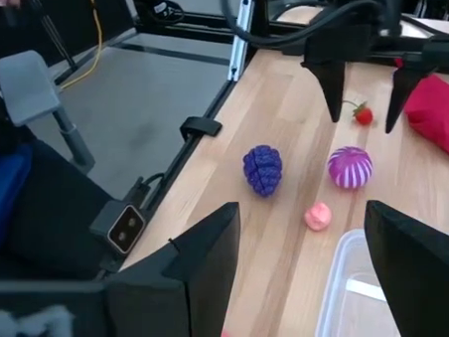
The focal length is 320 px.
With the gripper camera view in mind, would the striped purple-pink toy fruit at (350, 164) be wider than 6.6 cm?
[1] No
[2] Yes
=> 1
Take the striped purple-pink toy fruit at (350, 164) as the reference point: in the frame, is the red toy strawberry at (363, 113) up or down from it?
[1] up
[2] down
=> 1
